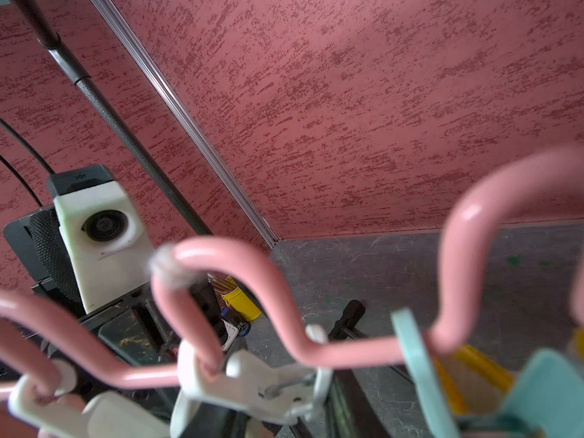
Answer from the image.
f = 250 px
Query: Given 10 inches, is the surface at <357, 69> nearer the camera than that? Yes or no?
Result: no
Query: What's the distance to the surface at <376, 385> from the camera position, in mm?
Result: approximately 436 millimetres
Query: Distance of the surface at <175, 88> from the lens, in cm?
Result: approximately 77.4 centimetres
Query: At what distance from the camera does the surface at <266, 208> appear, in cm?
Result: approximately 95.5 centimetres
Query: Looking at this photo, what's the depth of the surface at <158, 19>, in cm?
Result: approximately 63.4 centimetres
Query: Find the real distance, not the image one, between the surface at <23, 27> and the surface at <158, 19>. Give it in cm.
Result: approximately 31.1 centimetres
